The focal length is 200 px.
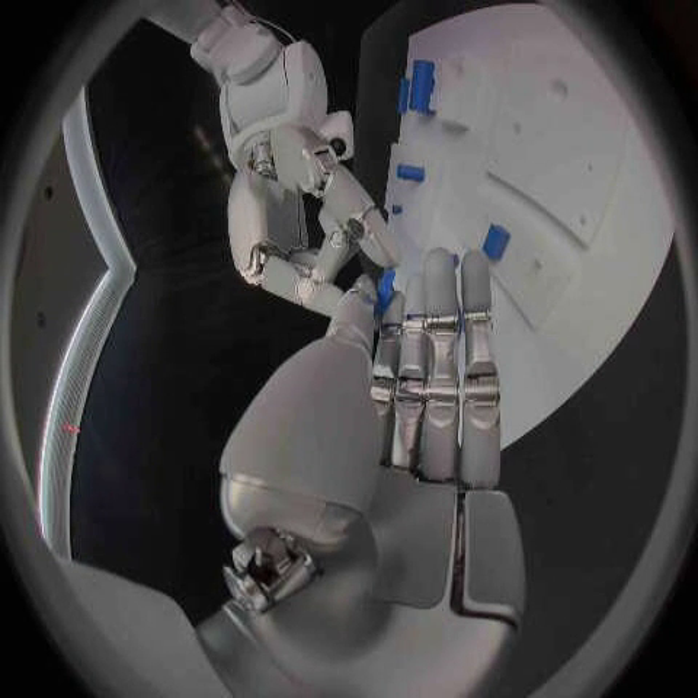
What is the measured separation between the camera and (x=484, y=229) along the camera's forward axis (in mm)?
148

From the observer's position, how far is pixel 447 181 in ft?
0.60

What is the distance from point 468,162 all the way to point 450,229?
0.07 meters

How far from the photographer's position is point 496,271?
14.5 centimetres

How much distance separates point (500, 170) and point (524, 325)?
0.11 meters

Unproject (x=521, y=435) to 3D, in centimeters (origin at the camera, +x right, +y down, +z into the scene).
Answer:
(15.9, 6.5, 13.6)

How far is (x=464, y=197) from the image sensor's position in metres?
0.17

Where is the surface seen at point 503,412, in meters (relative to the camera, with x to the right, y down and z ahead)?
(0.152, 0.051, 0.158)

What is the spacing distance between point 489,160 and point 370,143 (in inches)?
15.17

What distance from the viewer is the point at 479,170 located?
0.14 meters

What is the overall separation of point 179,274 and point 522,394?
1488mm

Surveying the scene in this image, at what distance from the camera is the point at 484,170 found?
0.424 feet

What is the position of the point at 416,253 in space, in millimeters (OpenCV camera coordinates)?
(99, -117, 279)

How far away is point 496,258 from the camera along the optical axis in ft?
0.44

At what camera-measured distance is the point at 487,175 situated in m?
0.13

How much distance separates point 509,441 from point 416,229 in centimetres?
25.4

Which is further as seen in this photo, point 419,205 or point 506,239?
point 419,205

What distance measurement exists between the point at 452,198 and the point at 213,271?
1.18 m

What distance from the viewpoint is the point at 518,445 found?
14.2cm
